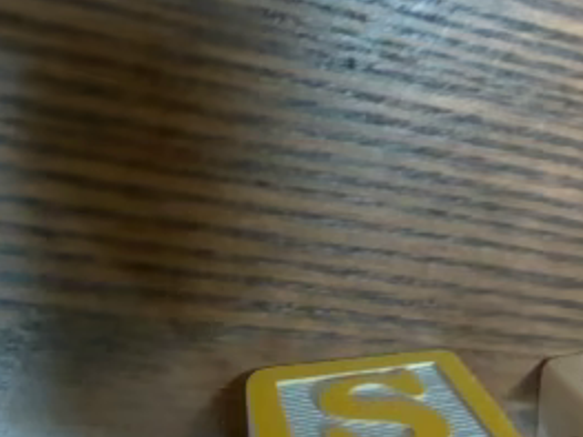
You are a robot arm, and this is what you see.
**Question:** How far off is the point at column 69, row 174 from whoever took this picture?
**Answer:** 9.0 cm

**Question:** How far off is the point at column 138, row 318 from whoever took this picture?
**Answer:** 9.6 cm

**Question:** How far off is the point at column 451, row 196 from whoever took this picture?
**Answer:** 9.7 cm

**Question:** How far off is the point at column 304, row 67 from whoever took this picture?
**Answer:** 9.0 cm

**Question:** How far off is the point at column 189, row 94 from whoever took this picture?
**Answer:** 8.9 cm

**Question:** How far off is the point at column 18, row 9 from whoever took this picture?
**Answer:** 8.5 cm

